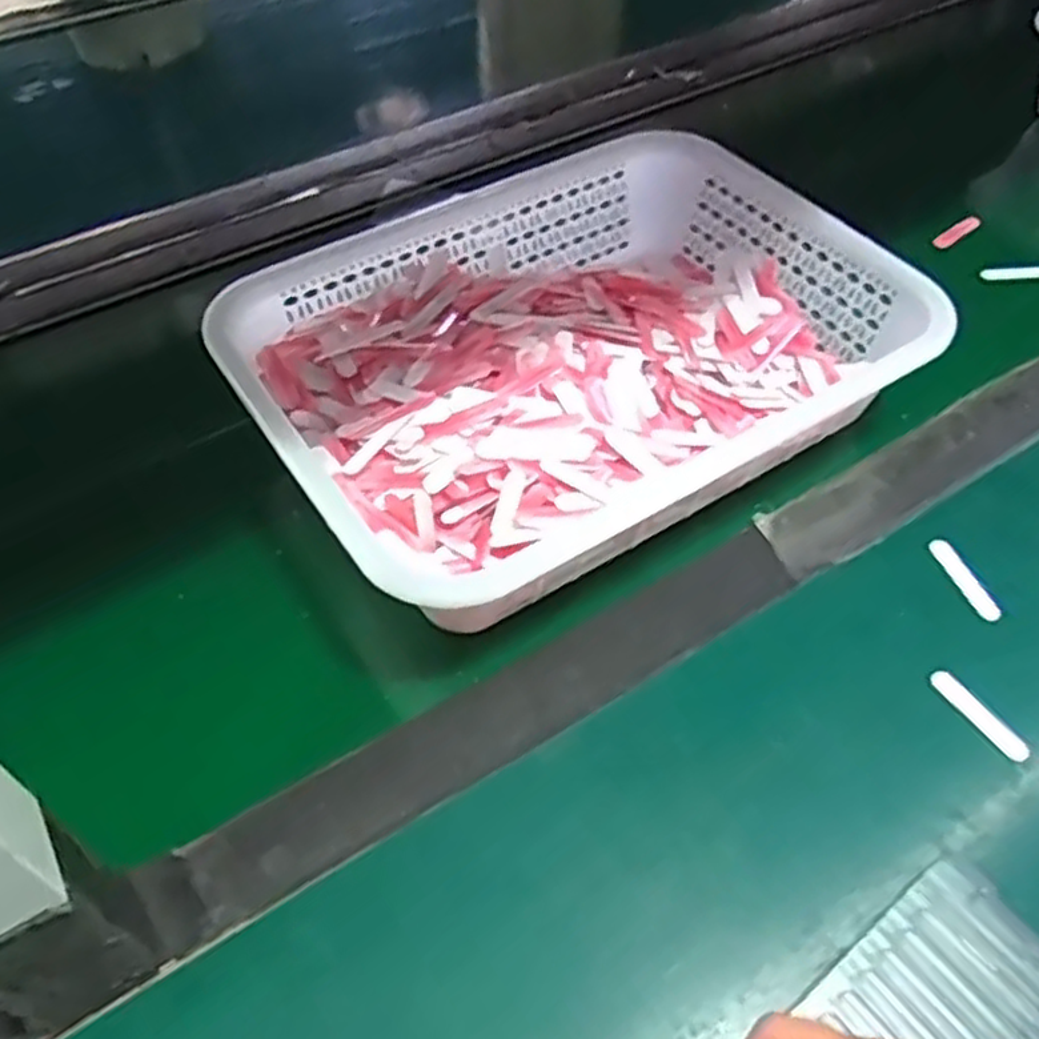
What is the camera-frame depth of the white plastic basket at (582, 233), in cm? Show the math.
Opposite edges: (320, 518), (853, 228)
Physical span across the view: about 35.7 cm
Apparent span = sqrt((853 - 320)^2 + (518 - 228)^2) = 607 px
Focal length: about 900 px
Distance from the camera = focal length * physical span / apparent span = 900 * 35.7 / 607 = 52.9 cm
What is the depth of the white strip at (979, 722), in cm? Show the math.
Opposite edges: (933, 672), (1027, 761)
Physical span across the view: about 6.1 cm
Apparent span = sqrt((1027 - 933)^2 + (761 - 672)^2) = 129 px
Distance from the camera = focal length * physical span / apparent span = 900 * 6.1 / 129 = 42.6 cm
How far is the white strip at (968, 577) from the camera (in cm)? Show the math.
Opposite edges: (933, 540), (997, 621)
Physical span across the view: about 5.5 cm
Apparent span = sqrt((997 - 933)^2 + (621 - 540)^2) = 103 px
Distance from the camera = focal length * physical span / apparent span = 900 * 5.5 / 103 = 48.1 cm
